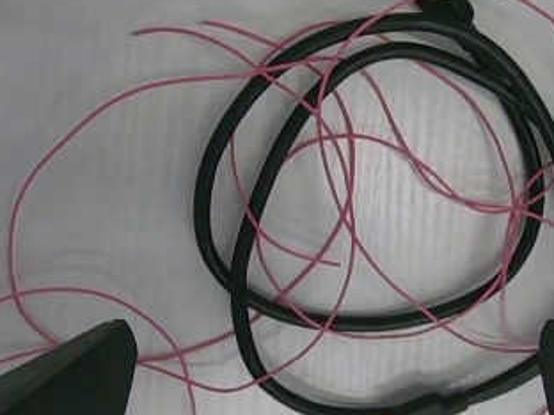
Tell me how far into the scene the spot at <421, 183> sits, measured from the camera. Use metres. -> 0.244 m
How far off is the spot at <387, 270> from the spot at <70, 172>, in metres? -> 0.112 m
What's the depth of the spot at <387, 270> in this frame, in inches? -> 9.7 in
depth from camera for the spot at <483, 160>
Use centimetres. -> 24.5 cm
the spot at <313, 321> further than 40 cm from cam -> No
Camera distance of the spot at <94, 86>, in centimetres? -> 22.8 cm
